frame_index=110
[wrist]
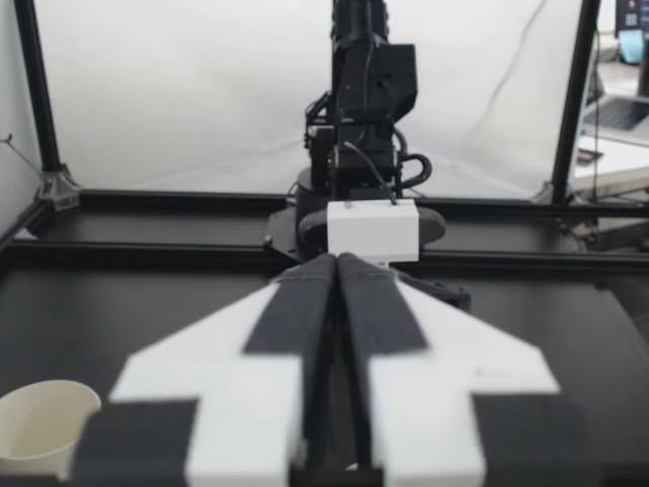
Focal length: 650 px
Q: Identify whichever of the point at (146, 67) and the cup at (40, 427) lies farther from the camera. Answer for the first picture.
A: point at (146, 67)
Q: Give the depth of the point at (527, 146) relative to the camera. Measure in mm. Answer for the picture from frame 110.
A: 886
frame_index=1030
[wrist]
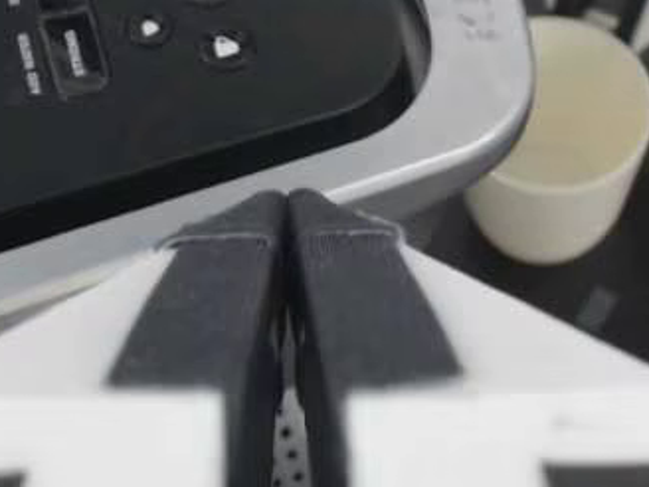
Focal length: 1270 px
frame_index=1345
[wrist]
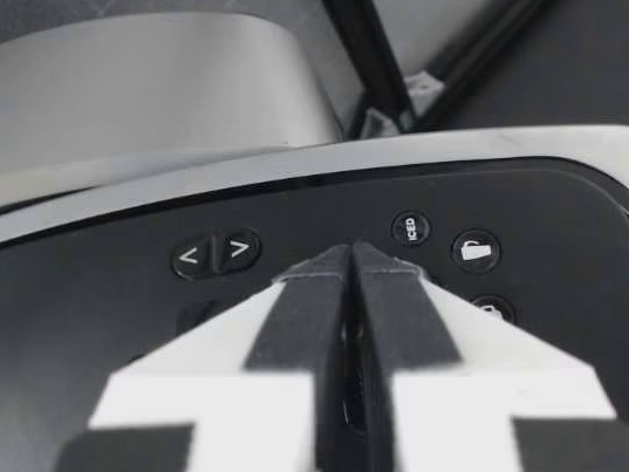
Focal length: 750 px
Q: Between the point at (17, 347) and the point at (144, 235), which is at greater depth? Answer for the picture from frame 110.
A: point at (144, 235)
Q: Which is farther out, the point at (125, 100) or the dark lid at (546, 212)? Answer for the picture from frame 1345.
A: point at (125, 100)
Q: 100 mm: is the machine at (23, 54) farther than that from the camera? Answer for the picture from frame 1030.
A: yes
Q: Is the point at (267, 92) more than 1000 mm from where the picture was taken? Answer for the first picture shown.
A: no
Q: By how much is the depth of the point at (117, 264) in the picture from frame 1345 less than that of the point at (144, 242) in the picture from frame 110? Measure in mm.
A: 545
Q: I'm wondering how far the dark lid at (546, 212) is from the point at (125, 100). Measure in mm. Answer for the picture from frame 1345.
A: 117
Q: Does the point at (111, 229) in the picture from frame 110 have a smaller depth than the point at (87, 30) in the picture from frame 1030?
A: no
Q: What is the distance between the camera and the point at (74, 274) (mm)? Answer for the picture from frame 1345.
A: 183
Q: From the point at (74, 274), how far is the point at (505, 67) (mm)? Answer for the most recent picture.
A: 363
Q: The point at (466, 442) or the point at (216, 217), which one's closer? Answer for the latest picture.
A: point at (466, 442)
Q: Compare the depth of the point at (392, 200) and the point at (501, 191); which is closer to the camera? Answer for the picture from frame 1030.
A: point at (392, 200)
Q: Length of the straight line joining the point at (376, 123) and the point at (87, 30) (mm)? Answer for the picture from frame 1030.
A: 59
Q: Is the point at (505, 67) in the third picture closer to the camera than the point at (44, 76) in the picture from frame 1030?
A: no
